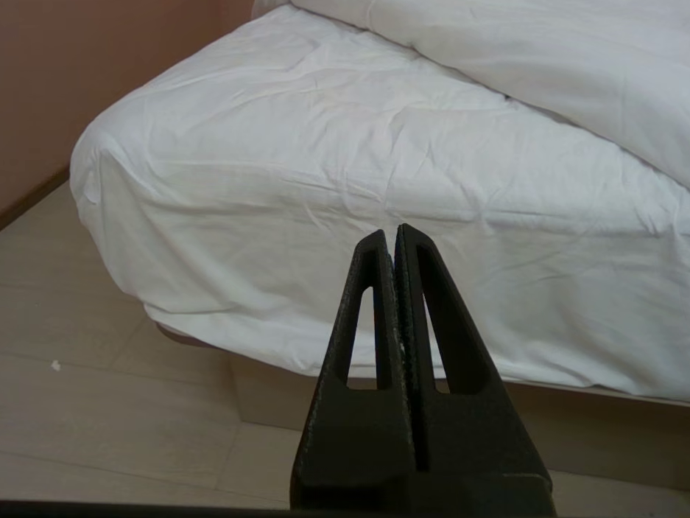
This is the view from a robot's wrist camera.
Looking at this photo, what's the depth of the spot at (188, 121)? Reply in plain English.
It's about 571 millimeters away.
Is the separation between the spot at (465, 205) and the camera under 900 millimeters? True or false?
true
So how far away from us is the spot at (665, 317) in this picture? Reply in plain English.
The spot at (665, 317) sits about 502 millimeters away.
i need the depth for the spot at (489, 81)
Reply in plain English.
The camera is 669 millimeters from the spot at (489, 81).
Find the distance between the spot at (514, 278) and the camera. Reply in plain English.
Maybe 523 millimeters.
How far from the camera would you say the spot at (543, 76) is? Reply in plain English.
Close to 595 millimeters.
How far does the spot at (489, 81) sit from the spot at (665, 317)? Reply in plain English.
approx 378 millimeters
